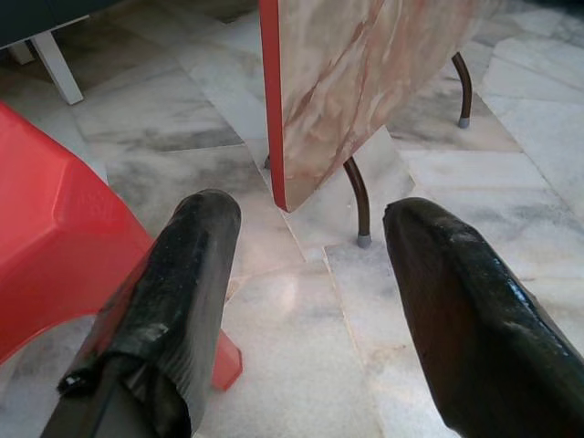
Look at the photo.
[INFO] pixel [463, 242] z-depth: 6.8 cm
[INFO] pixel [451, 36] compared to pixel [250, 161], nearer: Pixel [451, 36]
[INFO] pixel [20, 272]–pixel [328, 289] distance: 51.9 cm
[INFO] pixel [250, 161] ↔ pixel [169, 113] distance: 25.5 cm
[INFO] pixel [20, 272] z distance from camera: 18.5 cm
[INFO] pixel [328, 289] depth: 65.2 cm
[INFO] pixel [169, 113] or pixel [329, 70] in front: Pixel [329, 70]
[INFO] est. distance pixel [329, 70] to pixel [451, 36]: 37.9 cm
